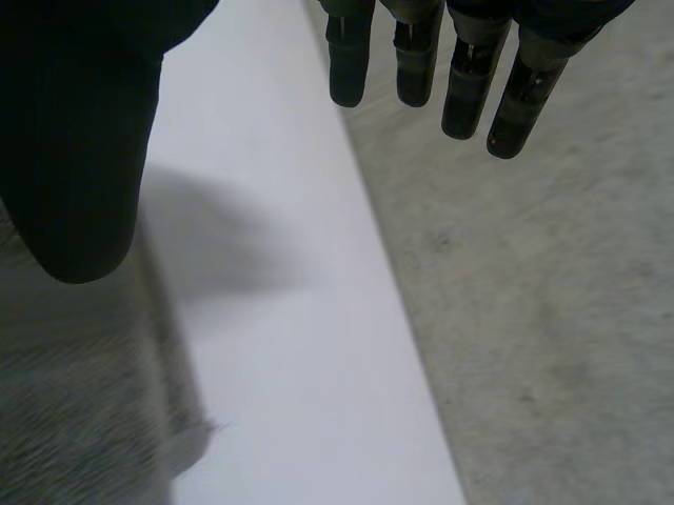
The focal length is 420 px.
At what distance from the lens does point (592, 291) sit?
447mm

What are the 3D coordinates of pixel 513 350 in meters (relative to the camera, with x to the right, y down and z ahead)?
(0.209, 0.118, 0.479)

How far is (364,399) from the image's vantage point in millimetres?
373

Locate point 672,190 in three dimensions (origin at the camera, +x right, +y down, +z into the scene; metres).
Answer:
(0.346, -0.059, 0.419)

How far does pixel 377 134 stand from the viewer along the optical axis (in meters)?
0.560

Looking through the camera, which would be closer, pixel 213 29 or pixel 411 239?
pixel 213 29

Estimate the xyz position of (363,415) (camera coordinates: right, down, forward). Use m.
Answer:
(0.027, 0.146, 0.363)

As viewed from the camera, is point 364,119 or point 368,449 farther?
point 364,119

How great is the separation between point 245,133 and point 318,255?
12.2 cm

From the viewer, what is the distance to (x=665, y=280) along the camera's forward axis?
1.377ft

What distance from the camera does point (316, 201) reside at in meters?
0.404

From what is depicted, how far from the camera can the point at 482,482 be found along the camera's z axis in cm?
48.9

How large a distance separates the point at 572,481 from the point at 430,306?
24.1 centimetres

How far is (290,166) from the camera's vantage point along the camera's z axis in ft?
1.233

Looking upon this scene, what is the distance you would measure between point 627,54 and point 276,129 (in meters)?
0.384

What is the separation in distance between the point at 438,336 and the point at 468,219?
5.87 inches

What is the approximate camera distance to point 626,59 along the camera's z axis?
0.440m

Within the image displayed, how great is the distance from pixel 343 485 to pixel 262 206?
0.721ft

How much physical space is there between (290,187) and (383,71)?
291 millimetres

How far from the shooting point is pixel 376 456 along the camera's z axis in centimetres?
36.2
